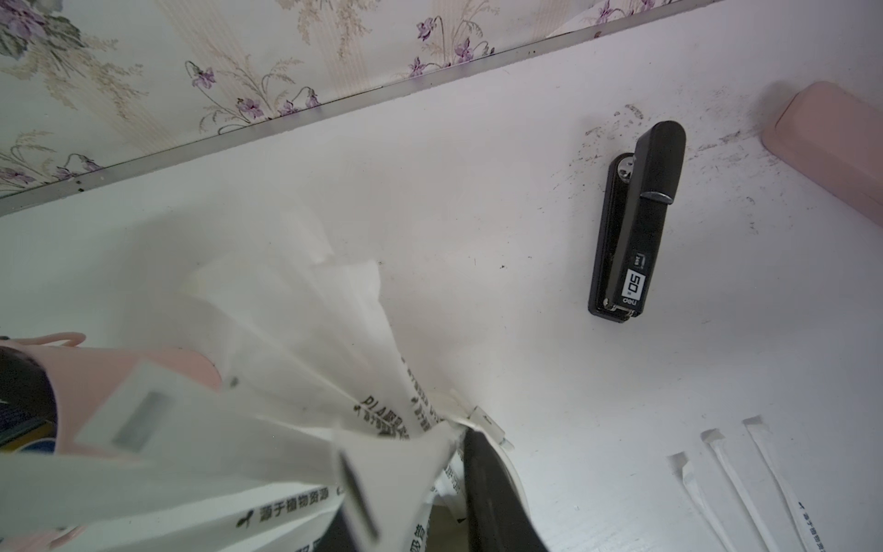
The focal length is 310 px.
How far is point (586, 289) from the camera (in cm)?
27.2
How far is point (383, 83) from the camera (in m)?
0.351
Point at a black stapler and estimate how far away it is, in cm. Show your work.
Pixel: (635, 224)
Edges: (601, 211), (663, 226)
Size in the image = sqrt((663 - 601)^2 + (226 - 211)^2) = 64 px
Physical size ≈ 5.3 cm
Distance = focal length * physical size / size in the image = 310 * 5.3 / 64 = 25.7 cm
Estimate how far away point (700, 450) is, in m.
0.240
